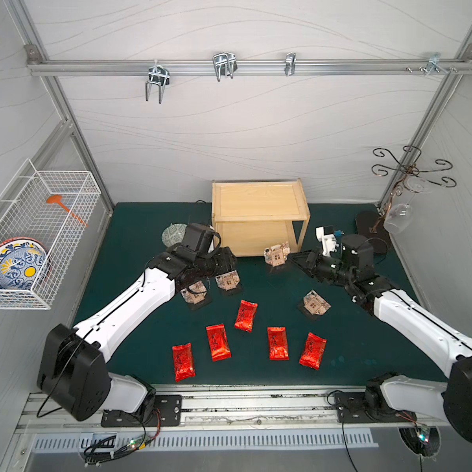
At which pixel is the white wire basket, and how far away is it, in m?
(48, 214), 0.774 m
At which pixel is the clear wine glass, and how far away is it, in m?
(399, 215), 0.909 m
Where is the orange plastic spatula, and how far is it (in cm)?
(54, 198), 79.9 cm
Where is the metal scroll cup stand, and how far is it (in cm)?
(380, 170), 87.7 cm
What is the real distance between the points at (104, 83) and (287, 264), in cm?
78.4
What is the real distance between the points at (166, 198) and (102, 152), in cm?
30.4
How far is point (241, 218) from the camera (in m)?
0.908
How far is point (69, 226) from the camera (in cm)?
67.0
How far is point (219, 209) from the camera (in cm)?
93.5
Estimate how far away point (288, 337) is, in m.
0.856
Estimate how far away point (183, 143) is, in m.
1.047
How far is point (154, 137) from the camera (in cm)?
102.9
